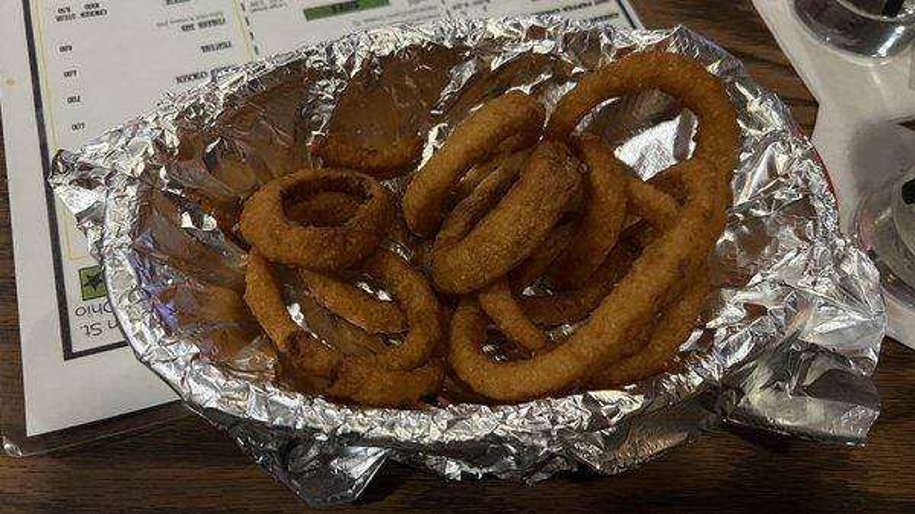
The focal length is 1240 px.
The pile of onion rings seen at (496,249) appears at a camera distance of 16.2 inches.
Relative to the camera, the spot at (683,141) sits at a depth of 18.9 inches.
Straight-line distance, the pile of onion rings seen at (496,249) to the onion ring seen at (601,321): 1.7 inches.
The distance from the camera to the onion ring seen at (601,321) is 15.5 inches.
